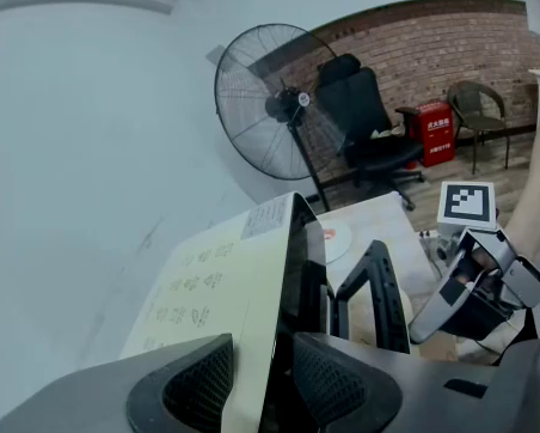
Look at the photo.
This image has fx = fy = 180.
Estimate how far the spot at pixel (198, 135) lies from the spot at pixel (102, 211) in the physical scene.
About 54.1 centimetres.

So how far is the spot at pixel (186, 187) from the spot at pixel (104, 275)?
About 39.1 centimetres.

Do you think the spot at pixel (102, 211) or the spot at pixel (198, 135) is closer to the camera?
The spot at pixel (102, 211).

Of the spot at pixel (239, 260) and the spot at pixel (319, 188), which is a longer way from the camera?
The spot at pixel (319, 188).

What distance separates the spot at pixel (209, 86) from the spot at pixel (239, 260)?
About 122.0 centimetres.

Verify: the spot at pixel (186, 187) has smaller depth from the camera than the spot at pixel (209, 86).
Yes.

Say the depth of the spot at pixel (104, 275).
About 29.8 centimetres.

